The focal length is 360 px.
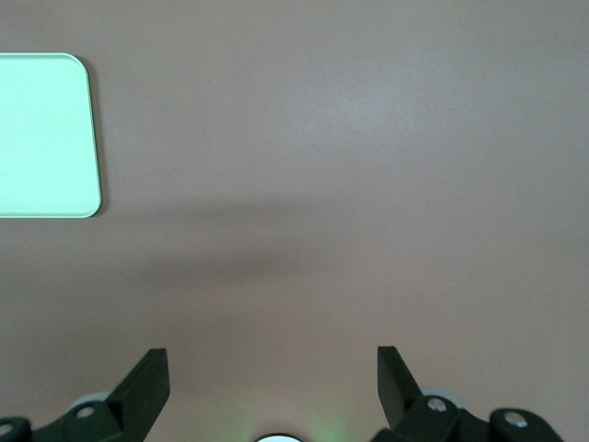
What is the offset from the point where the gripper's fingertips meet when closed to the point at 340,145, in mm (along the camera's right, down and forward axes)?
(83, -186, 418)

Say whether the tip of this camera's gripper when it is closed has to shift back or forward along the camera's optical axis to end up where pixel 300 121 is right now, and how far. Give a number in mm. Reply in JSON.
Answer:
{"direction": "forward", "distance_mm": 412}

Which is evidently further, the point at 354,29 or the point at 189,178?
the point at 189,178

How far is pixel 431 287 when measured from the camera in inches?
24.66

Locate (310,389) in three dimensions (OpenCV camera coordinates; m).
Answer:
(0.026, 0.319, 0.675)

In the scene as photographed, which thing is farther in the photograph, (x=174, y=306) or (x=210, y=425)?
(x=210, y=425)

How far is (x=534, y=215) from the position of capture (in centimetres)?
59.5

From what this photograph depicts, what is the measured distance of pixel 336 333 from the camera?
0.650 meters

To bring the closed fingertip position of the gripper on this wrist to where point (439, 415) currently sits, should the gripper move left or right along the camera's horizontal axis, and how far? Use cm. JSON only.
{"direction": "right", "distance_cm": 5.1}

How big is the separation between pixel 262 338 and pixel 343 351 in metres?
0.151

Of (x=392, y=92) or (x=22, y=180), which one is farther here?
(x=22, y=180)

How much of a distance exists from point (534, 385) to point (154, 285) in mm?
728

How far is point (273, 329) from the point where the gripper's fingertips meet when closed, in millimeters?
507

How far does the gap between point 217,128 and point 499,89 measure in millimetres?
453

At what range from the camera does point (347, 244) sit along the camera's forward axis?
24.22 inches

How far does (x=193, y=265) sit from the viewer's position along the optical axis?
63.2 cm

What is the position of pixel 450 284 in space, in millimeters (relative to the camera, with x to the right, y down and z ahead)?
(270, 110, 624)

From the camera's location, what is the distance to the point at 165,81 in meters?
0.570

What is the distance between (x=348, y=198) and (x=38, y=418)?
749mm

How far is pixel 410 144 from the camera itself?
57.8 cm

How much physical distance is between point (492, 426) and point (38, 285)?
0.768m

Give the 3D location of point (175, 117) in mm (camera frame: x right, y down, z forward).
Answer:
(-199, -172, 581)

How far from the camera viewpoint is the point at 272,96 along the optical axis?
56.9 centimetres

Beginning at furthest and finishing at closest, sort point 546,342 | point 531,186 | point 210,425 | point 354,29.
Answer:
1. point 210,425
2. point 546,342
3. point 531,186
4. point 354,29

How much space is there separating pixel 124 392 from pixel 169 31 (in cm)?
58.2

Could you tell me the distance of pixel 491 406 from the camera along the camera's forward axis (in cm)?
67.2

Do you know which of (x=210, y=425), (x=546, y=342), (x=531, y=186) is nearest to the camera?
(x=531, y=186)
